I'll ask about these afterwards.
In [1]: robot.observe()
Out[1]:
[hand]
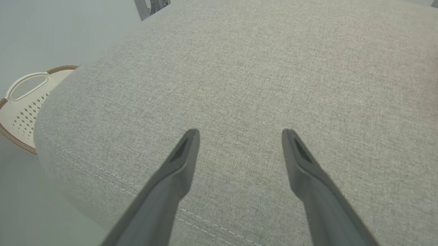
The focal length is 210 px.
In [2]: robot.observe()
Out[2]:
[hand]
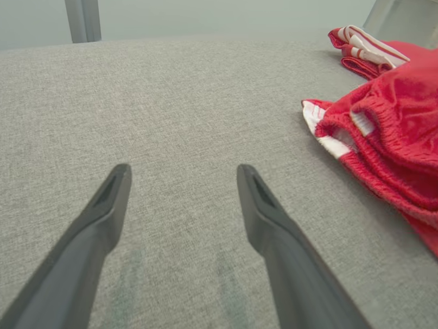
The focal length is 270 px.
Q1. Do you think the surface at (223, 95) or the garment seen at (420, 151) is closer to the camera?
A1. The garment seen at (420, 151)

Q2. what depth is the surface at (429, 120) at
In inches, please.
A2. Roughly 7.4 in

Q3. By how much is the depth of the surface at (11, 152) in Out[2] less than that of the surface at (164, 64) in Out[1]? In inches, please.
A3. 2.7 in

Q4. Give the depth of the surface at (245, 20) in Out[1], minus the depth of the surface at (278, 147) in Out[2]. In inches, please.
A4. 2.0 in

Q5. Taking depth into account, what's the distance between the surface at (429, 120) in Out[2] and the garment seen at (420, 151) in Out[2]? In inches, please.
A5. Roughly 0.8 in

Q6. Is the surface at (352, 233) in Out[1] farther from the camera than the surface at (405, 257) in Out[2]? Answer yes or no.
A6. No

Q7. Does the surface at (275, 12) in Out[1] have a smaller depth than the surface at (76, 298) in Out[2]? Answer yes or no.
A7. No

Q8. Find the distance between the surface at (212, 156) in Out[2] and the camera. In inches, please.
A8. Roughly 7.3 in

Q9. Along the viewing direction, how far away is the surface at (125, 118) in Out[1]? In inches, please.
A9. Roughly 7.2 in

